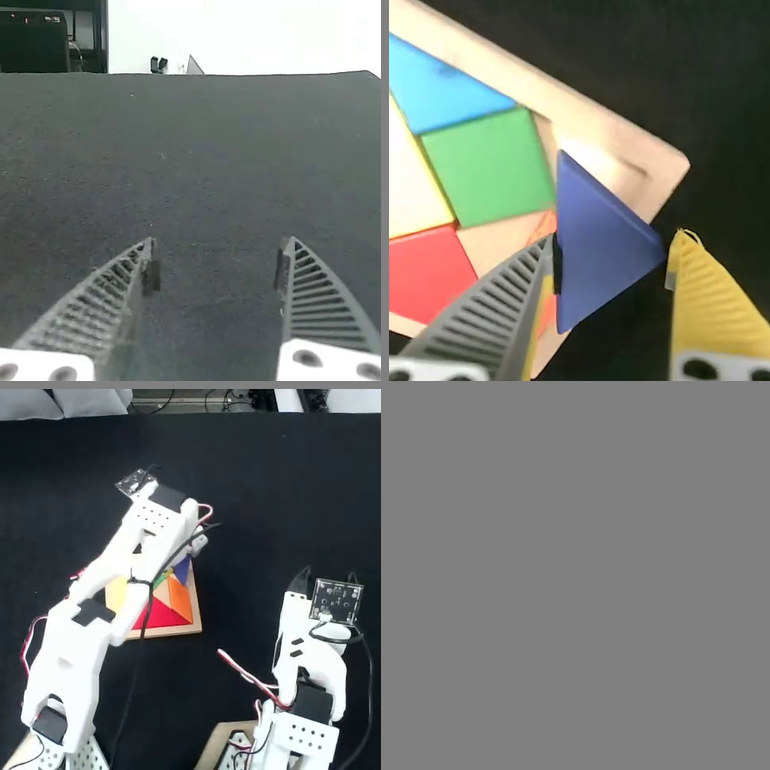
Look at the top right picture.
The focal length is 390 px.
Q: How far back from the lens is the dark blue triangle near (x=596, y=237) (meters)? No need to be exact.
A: Depth: 0.13 meters.
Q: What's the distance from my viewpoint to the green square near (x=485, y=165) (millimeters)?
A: I'd estimate 129 millimeters.
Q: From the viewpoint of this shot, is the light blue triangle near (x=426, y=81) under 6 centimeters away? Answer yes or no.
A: No.
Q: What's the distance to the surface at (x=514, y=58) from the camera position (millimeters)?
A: Roughly 118 millimeters from the viewpoint.
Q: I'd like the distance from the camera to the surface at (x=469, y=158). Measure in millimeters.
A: I'd say 127 millimeters.
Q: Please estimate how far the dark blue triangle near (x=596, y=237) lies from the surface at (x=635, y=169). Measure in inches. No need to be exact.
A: My estimate is 1 inch.
